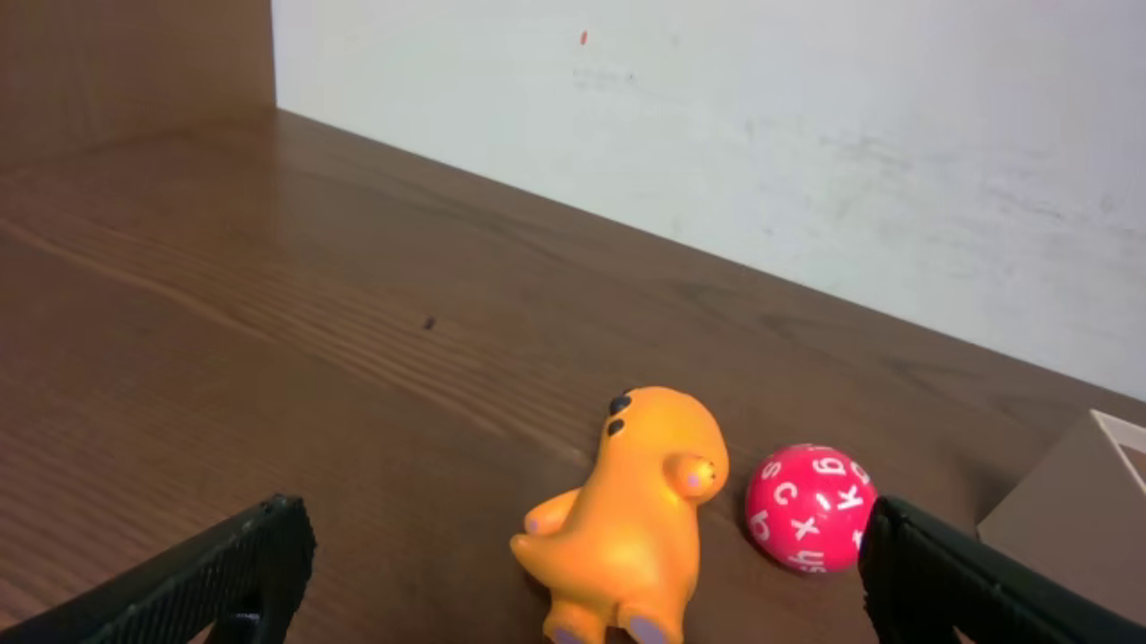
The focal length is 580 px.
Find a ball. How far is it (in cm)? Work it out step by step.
Pixel: (813, 494)
Opposite edges: (789, 565), (825, 447)
Span in the image = √((825 − 789)² + (565 − 447)²) = 123 px
True span ≈ 6.2 cm
Depth = focal length × true span / span in the image = 580 × 6.2 / 123 = 29.2 cm
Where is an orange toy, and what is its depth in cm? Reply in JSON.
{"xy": [611, 544], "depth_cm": 22.1}
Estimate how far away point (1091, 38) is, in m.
0.438
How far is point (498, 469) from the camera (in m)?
0.317
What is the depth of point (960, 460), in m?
0.415
